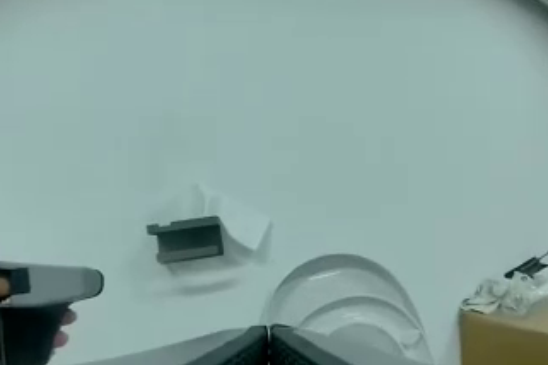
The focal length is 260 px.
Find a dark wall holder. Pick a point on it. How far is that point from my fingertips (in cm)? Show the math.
Where the fingertips would meet: pixel (256, 315), depth ≈ 10.7 cm
Dark wall holder: pixel (188, 243), depth ≈ 62.5 cm
Forward = object depth - fingertip depth = 62.5 - 10.7 = 51.8 cm
Right of the fingertips ≈ -20.4 cm
Down from the fingertips ≈ 6.9 cm
Total distance = sqrt(forward^2 + right^2 + down^2) = sqrt(51.8^2 + (-20.4)^2 + 6.9^2) = 56.1 cm
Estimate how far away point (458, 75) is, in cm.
94.5
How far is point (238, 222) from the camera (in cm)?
66.7
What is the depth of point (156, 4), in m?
0.783
